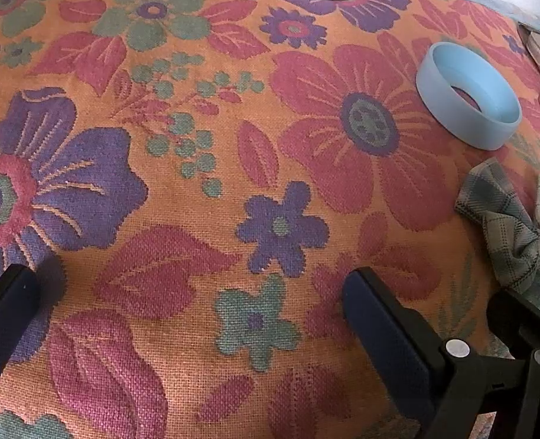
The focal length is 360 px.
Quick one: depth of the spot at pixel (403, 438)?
Around 4.0 inches
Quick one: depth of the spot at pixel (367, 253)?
Around 5.2 inches
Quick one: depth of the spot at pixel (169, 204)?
Around 4.9 inches
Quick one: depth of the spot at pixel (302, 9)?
Around 8.0 inches
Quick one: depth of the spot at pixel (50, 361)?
Around 3.5 inches
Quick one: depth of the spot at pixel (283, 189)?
Around 5.4 inches
